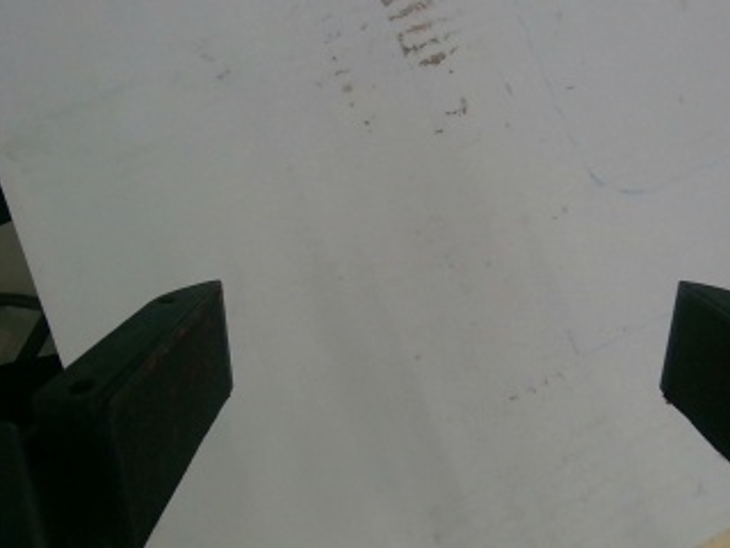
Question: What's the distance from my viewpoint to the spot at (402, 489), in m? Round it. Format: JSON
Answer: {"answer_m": 0.25}

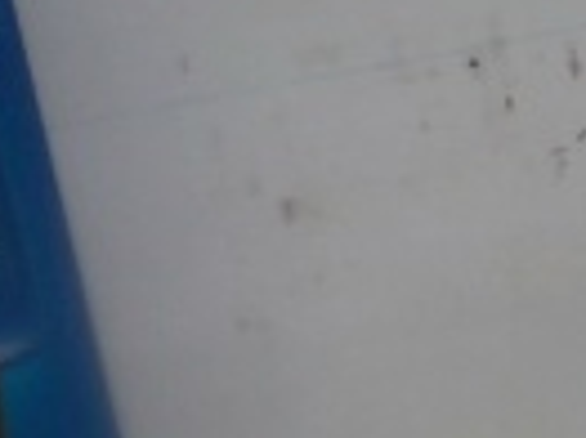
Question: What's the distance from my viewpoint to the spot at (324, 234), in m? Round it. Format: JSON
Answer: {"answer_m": 0.33}

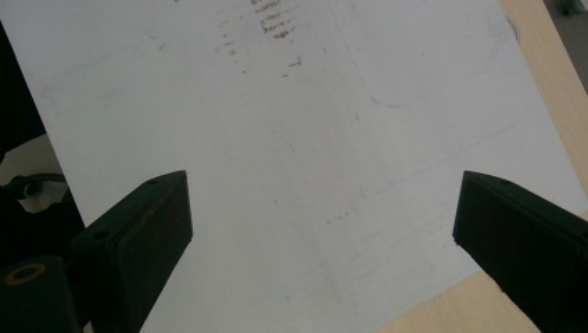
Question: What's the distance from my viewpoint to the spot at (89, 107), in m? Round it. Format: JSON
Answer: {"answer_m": 0.28}

